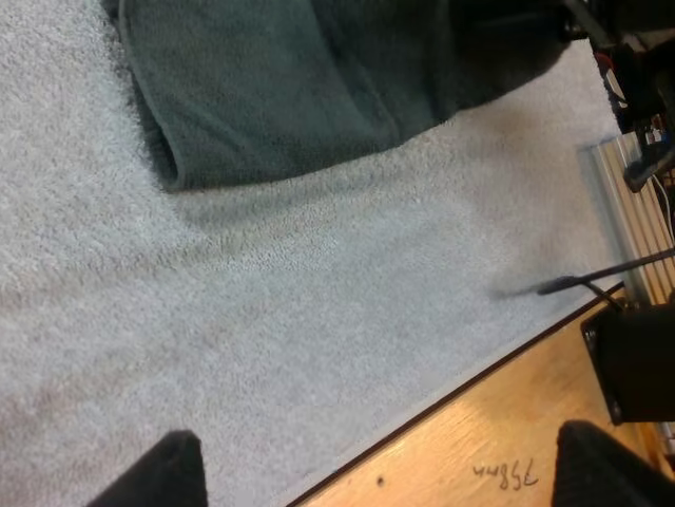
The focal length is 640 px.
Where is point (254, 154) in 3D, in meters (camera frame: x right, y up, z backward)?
(-0.054, 0.060, -0.352)

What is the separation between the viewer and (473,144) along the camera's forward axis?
1.593 ft

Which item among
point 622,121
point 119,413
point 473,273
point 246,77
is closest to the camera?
point 119,413

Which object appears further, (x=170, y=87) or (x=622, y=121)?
(x=622, y=121)

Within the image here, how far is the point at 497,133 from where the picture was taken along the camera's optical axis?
0.507 meters

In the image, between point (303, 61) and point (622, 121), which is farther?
point (622, 121)

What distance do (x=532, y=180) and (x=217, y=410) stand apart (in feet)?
1.093

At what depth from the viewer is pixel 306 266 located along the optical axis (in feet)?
1.198

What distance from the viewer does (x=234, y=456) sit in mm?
316

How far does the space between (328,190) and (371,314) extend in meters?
0.079

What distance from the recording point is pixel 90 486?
27.3 cm

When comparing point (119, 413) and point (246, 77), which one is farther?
point (246, 77)

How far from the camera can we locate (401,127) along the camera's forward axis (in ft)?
1.434

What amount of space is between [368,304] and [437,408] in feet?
0.274

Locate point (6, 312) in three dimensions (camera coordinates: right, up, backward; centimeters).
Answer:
(-14.2, -1.9, -26.6)

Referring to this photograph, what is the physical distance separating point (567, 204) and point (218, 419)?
37.4 cm

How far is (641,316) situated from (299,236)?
0.336 meters

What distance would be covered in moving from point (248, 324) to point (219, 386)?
3.5cm

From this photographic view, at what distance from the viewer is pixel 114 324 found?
292 mm

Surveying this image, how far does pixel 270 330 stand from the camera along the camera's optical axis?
0.342 m

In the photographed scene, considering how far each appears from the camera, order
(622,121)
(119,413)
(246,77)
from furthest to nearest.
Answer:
(622,121) > (246,77) > (119,413)

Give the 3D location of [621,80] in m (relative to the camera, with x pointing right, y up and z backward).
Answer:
(0.285, 0.195, -0.686)

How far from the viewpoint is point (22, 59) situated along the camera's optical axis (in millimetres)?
289
